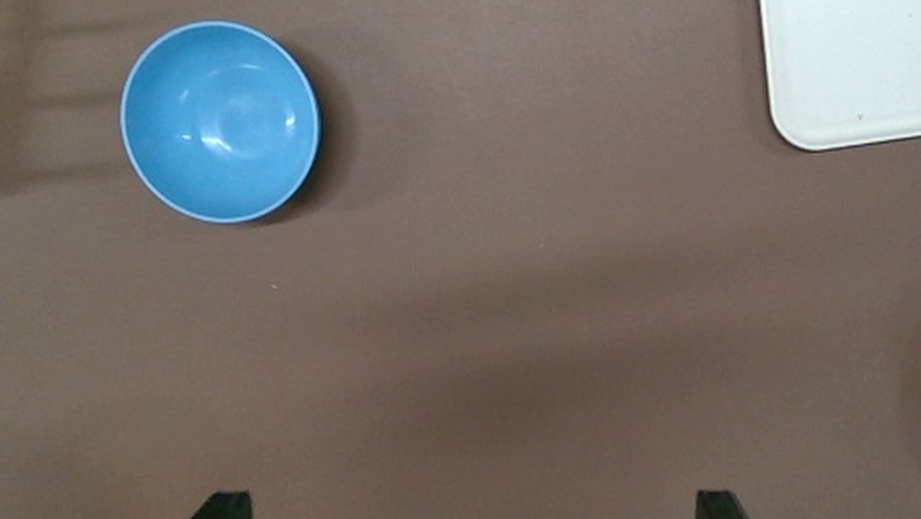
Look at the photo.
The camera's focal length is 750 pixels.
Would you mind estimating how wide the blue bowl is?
137 mm
